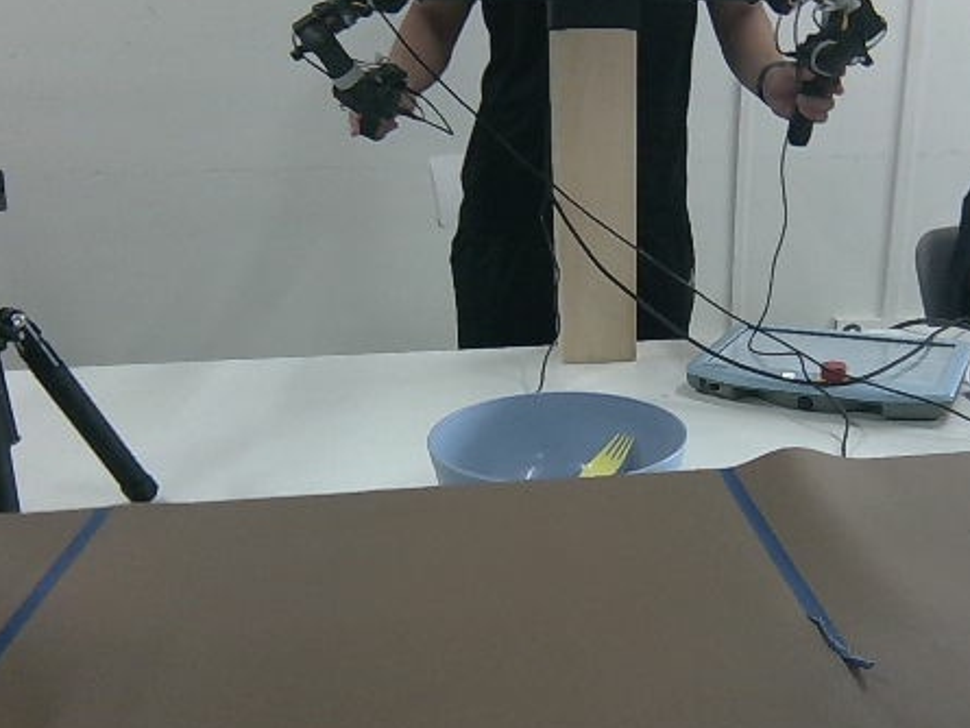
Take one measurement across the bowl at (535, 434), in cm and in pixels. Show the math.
True size ≈ 19.7 cm
Opposite edges: (427, 443), (684, 427)
Size in the image = √((684 − 427)² + (443 − 427)²) = 257 px
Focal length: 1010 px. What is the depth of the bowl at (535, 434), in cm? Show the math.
Depth = focal length × true size / size in the image = 1010 × 19.7 / 257 = 77.4 cm
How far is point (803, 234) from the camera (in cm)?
260.5
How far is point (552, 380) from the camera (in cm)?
119.5
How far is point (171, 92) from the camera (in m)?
2.244
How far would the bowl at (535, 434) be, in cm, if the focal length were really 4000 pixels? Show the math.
Depth = focal length × true size / size in the image = 4000 × 19.7 / 257 = 306.6 cm
